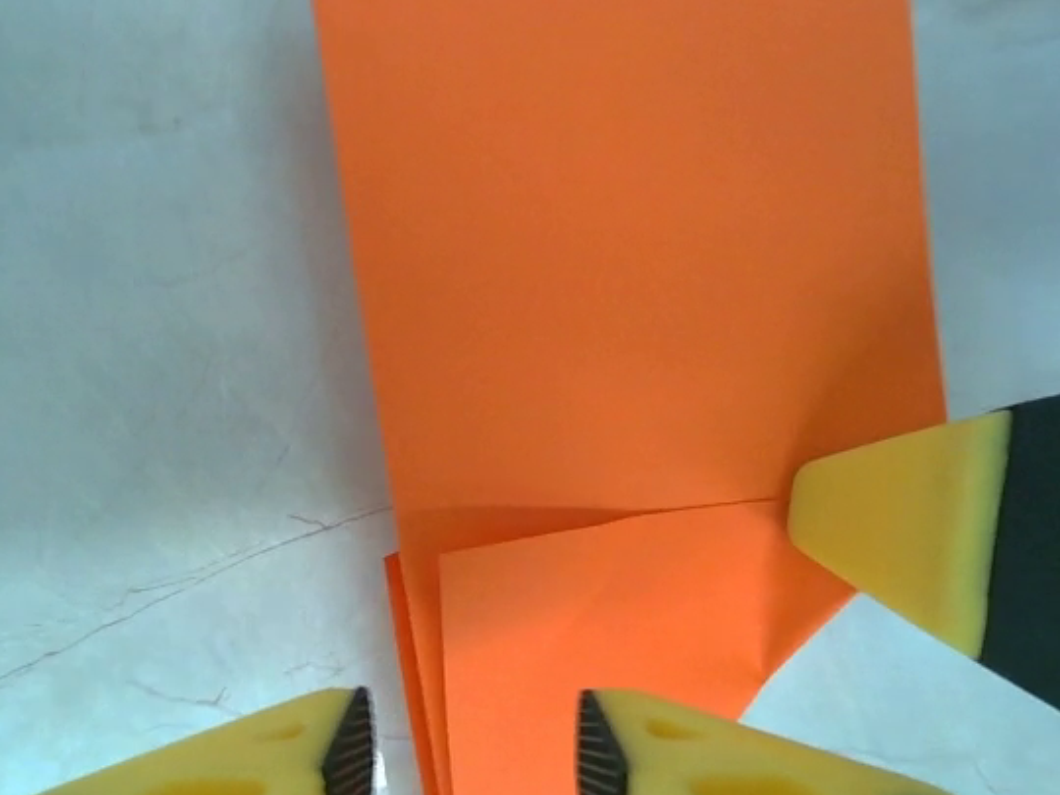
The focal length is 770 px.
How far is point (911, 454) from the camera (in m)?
0.12
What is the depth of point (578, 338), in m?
0.14
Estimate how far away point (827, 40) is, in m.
0.14
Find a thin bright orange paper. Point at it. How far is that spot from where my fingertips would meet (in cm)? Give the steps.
Where the fingertips would meet: pixel (474, 729), depth ≈ 9.3 cm
Thin bright orange paper: pixel (633, 181), depth ≈ 14.4 cm
Forward = object depth − fingertip depth = 14.4 − 9.3 = 5.1 cm
Right of the fingertips ≈ 3.0 cm
Down from the fingertips ≈ -8.3 cm
Total distance = √(forward² + right² + down²) = √(5.1² + 3.0² + (-8.3)²) = 10.2 cm
